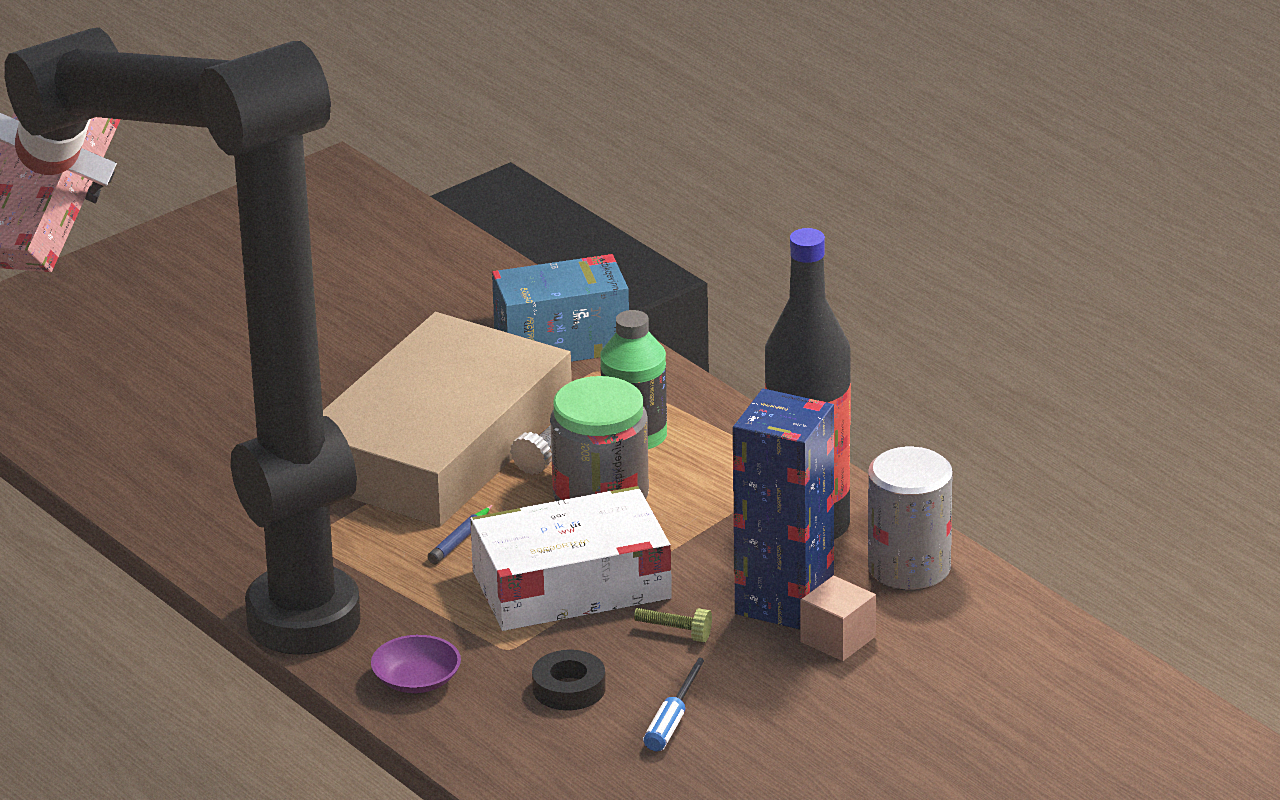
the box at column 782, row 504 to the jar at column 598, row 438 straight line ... 24 centimeters
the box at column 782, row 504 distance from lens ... 442 centimeters
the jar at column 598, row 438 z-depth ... 459 centimeters
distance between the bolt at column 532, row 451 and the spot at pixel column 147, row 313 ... 48 centimeters
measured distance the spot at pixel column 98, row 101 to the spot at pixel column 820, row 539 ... 74 centimeters
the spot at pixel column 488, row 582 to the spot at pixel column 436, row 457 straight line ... 16 centimeters
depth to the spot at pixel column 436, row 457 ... 462 centimeters
